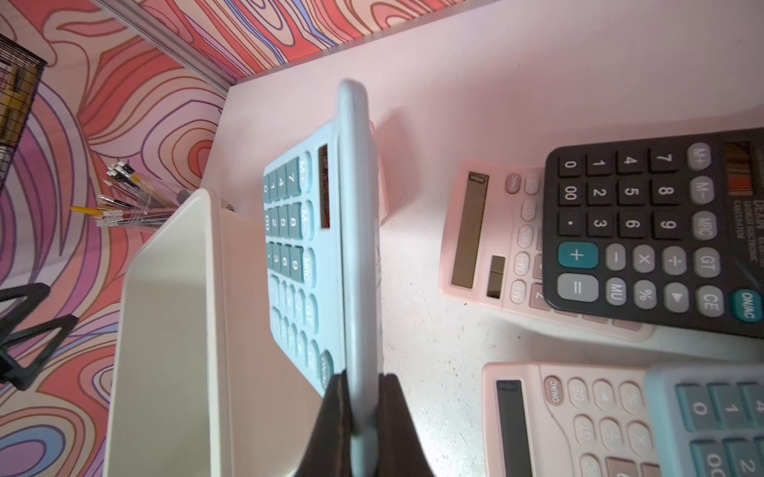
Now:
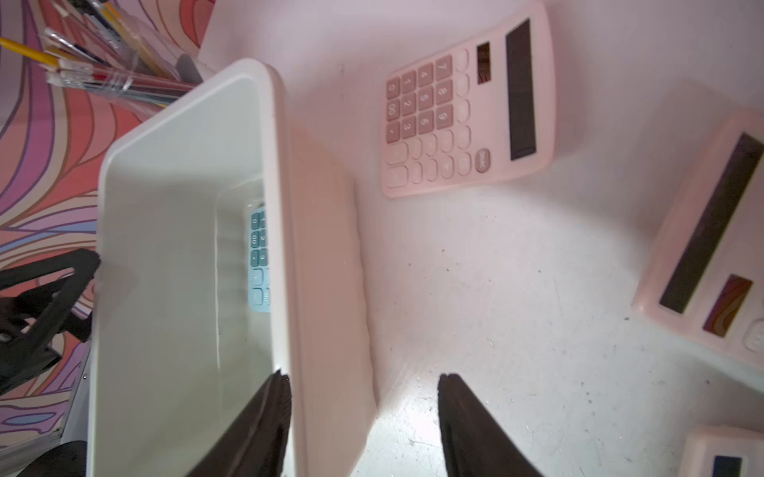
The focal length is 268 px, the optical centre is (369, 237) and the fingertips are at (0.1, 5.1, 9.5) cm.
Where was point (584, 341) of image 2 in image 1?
[445, 328]
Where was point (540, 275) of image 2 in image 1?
[412, 286]
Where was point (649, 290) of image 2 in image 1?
[442, 276]
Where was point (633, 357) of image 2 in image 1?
[475, 332]
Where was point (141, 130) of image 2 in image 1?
[144, 247]
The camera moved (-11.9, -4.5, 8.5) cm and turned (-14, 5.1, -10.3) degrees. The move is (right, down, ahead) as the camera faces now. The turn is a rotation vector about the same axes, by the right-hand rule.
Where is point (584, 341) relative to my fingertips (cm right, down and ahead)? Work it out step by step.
Same point in image 1: (445, 328)
Lens distortion: small
Corrected for the turn = (445, 328) rotated by (14, -5.1, 10.3) degrees = (406, 268)
Disparity in x = 406 - 584 = -178 px
Pixels from centre = 406 - 369 = 37 px
Depth = (focal length * move right - pixels from centre * move ahead) / disparity = (268 * (-11.9) - 37 * 8.5) / (-178) = (-3189.2 - 314.5) / (-178) = -3503.7 / (-178) = 19.7 cm
Right of the camera ≈ 15.9 cm
Down from the camera ≈ 7.1 cm
From the fingertips = (right, down, depth) - fingertips = (15.9, 7.1, 19.7) - (0.1, 5.1, 9.5) = (15.8, 2.0, 10.2) cm
Would closing now pinch that exact spot? no
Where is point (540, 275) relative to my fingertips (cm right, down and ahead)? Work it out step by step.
Same point in image 1: (412, 286)
Lens distortion: small
Corrected for the turn = (412, 286) rotated by (14, -5.1, 10.3) degrees = (384, 225)
Disparity in x = 384 - 540 = -156 px
Pixels from centre = 384 - 369 = 15 px
Depth = (focal length * move right - pixels from centre * move ahead) / disparity = (268 * (-11.9) - 15 * 8.5) / (-156) = (-3189.2 - 127.5) / (-156) = -3316.7 / (-156) = 21.3 cm
Right of the camera ≈ 13.7 cm
Down from the camera ≈ 2.8 cm
From the fingertips = (right, down, depth) - fingertips = (13.7, 2.8, 21.3) - (0.1, 5.1, 9.5) = (13.6, -2.3, 11.8) cm
Would closing now pinch that exact spot? no
